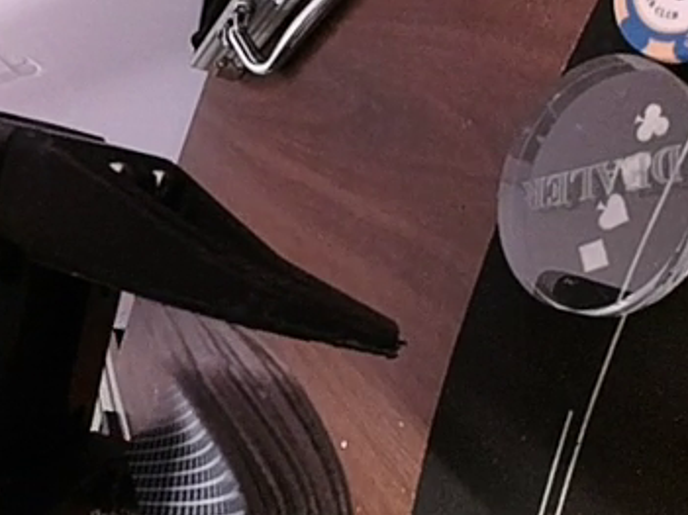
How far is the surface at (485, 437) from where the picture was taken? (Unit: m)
0.165

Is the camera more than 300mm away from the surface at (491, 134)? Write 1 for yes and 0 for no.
0

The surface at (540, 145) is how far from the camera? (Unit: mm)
160

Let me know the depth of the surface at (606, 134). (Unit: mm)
142

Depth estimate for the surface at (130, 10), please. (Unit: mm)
502

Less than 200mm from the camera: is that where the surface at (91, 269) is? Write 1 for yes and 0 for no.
1

